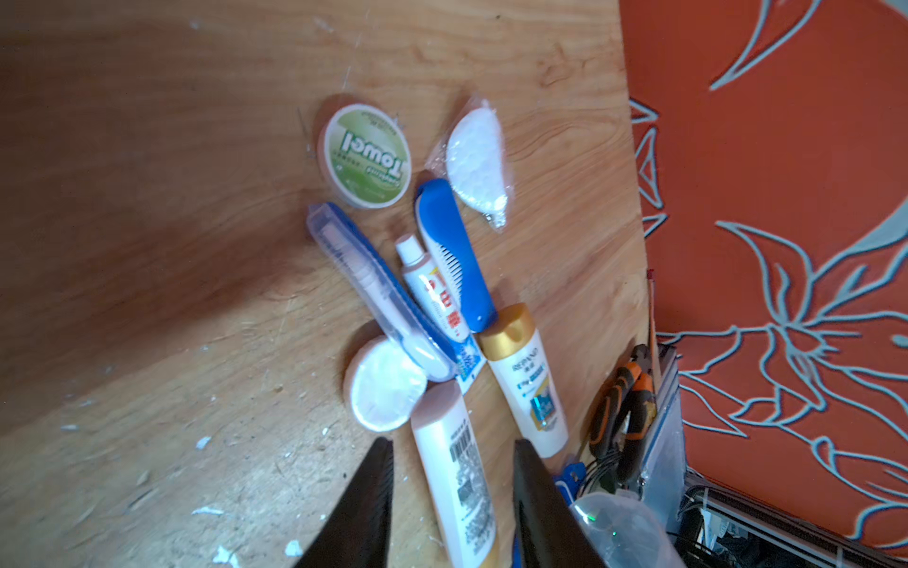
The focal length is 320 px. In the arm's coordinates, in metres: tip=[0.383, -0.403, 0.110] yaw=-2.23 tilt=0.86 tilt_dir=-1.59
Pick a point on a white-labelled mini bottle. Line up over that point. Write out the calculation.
White-labelled mini bottle: pixel (458, 486)
Where the gripper would land: (349, 388)
Error right in the image ≈ 0.055 m
Error up in the image ≈ -0.060 m
Image right, in the arm's axes = (cos(yaw), sin(yaw)) = (cos(-2.23), sin(-2.23)) = (-0.612, -0.790)
Image up, in the arm's axes = (-sin(yaw), cos(yaw)) = (0.790, -0.612)
Move = error right × image right + error up × image up = 0.055 × (-0.612, -0.790) + (-0.060) × (0.790, -0.612) = (-0.081, -0.007) m
Goal = tip + move = (0.383, -0.403) + (-0.081, -0.007) = (0.302, -0.410) m
Distance to move = √((-0.081)² + (-0.007)²) = 0.081 m
Lined up to begin with (within 0.02 m)? 0.081 ≥ 0.02, so no
